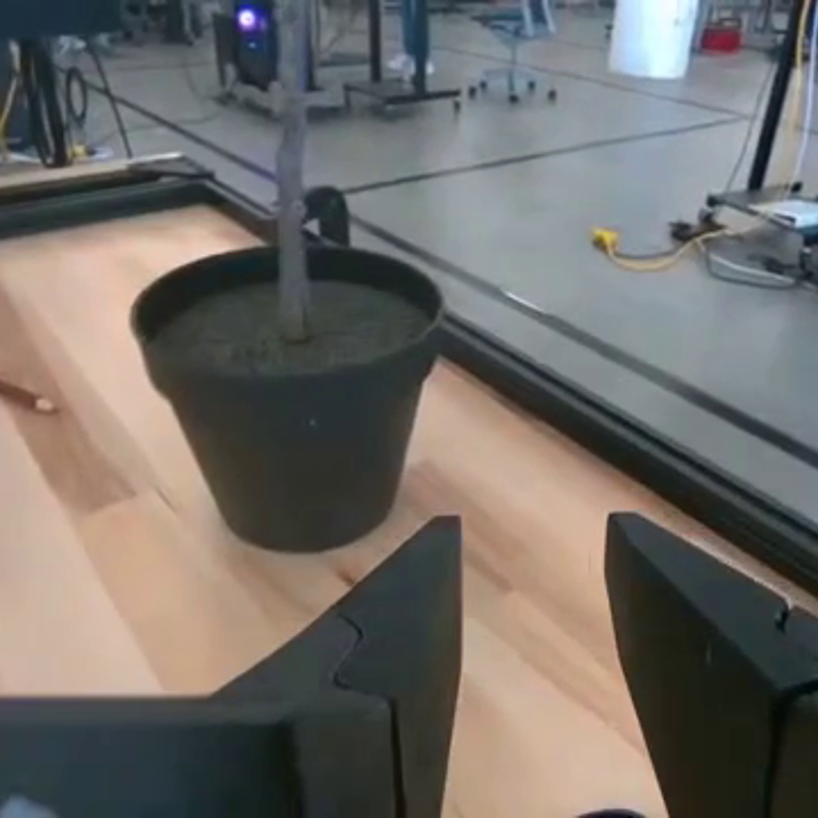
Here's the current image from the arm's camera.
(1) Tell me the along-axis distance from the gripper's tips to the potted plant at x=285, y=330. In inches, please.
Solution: 7.7
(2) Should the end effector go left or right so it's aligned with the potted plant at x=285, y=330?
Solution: left
